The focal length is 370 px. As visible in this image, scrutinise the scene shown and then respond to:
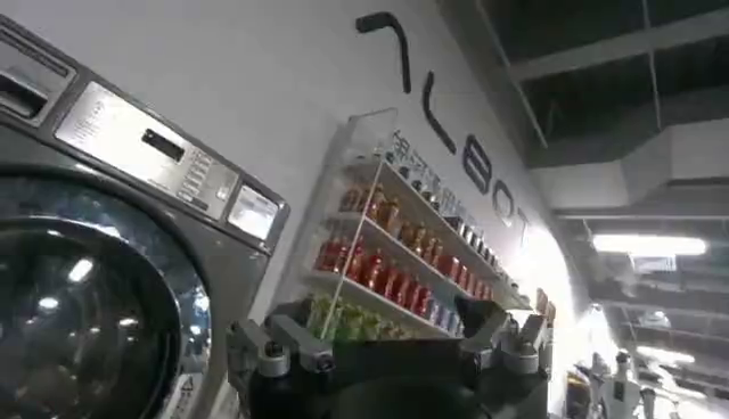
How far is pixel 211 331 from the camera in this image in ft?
2.457

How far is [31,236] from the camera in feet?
1.829

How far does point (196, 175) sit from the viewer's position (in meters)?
0.718

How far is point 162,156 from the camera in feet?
2.196

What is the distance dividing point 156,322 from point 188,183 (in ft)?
0.888

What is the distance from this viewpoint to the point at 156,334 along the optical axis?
70.4cm

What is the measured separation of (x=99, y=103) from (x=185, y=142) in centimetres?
14.5

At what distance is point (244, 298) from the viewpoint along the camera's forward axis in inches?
31.66

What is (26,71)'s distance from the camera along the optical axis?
52.8cm

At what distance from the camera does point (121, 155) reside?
0.618m

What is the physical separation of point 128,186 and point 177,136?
12.8 centimetres

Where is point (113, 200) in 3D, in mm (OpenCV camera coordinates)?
(-427, -24, 619)

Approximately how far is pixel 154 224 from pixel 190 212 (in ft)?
0.221

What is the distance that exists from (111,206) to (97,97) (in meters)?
0.178

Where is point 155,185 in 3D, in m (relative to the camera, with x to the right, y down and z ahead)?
(-0.379, -0.054, 0.659)

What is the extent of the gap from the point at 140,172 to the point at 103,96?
0.132 m

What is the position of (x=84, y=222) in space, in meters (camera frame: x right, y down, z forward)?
(-0.460, 0.012, 0.597)

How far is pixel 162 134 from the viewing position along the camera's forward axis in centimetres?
66.9
